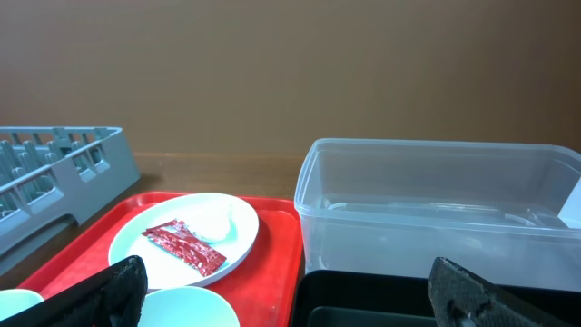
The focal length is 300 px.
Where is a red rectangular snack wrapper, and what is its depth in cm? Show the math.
Position in the image: (170, 235)
Endpoints: (176, 257), (192, 234)
Apparent size = √((192 - 176)² + (257 - 234)²) = 28 px
Actual size ≈ 3.3 cm
Distance = focal length × actual size / apparent size = 300 × 3.3 / 28 = 35.4 cm
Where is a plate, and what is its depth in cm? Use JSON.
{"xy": [170, 273], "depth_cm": 33.6}
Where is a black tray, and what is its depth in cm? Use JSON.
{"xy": [341, 299], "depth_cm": 28.6}
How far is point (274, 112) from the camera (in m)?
0.61
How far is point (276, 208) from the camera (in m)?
0.44
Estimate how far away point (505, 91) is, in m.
0.52
